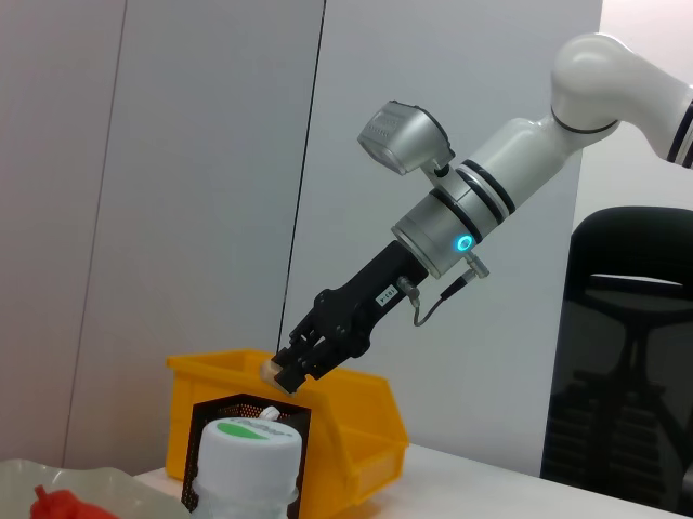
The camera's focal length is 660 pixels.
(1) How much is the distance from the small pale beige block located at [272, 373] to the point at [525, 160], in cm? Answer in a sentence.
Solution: Between the small pale beige block located at [272, 373] and the point at [525, 160], the distance is 27.7 cm.
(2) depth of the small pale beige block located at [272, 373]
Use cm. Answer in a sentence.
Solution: The camera sees the small pale beige block located at [272, 373] at a depth of 55.7 cm.
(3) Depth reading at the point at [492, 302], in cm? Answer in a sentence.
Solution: The z-distance from the camera to the point at [492, 302] is 89.1 cm.
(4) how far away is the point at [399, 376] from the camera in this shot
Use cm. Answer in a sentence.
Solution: In this image, the depth of the point at [399, 376] is roughly 93.4 cm.
